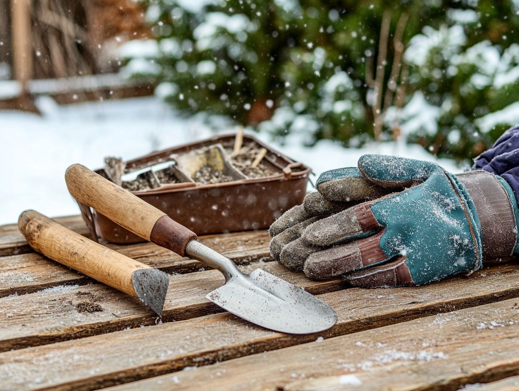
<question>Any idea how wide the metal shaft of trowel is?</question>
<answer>1.4 cm</answer>
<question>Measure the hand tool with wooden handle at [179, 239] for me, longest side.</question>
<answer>26.3 cm</answer>
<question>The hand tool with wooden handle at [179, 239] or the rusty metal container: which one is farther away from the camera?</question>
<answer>the rusty metal container</answer>
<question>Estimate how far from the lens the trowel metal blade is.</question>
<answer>62.1 cm</answer>
